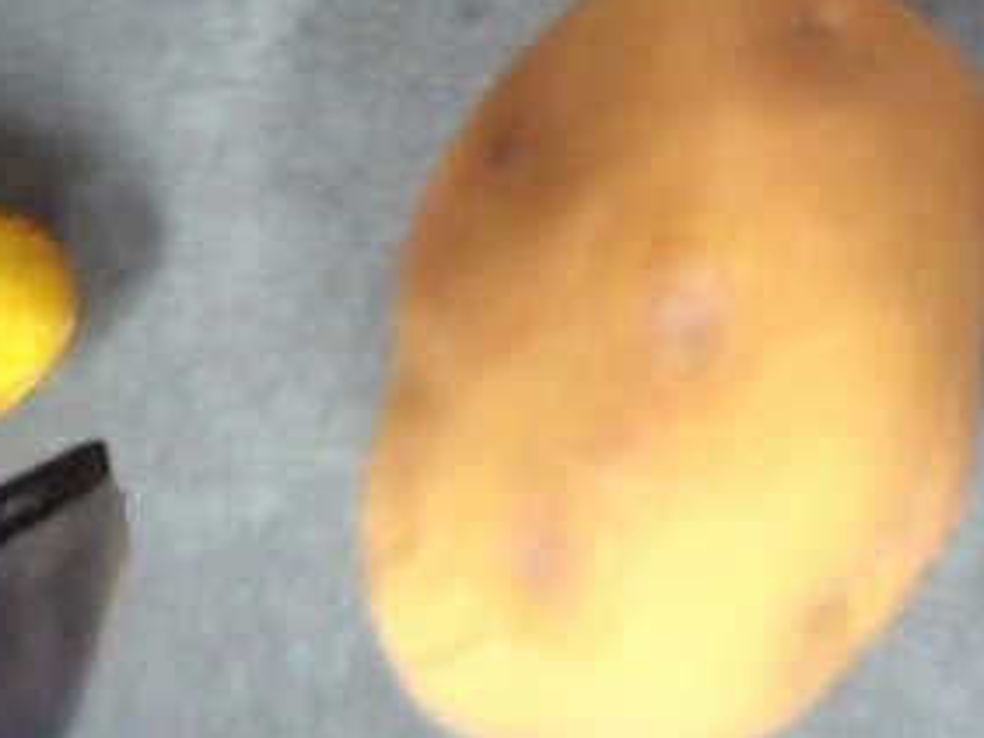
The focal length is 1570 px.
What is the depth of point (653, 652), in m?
0.159
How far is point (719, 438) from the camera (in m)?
0.154
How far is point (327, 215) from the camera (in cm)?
21.6
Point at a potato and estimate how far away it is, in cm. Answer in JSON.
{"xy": [670, 463], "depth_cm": 15.5}
